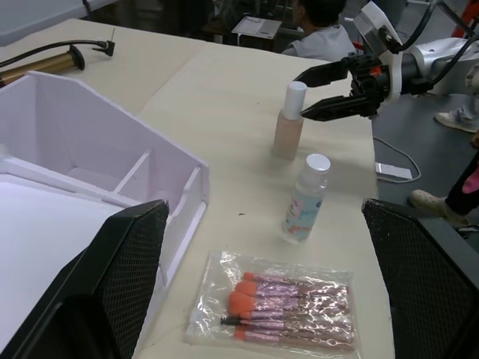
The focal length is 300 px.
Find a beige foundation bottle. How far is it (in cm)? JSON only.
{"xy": [288, 126], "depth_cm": 39.0}
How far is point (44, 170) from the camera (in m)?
0.20
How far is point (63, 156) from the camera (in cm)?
32.8
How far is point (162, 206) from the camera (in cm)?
9.8
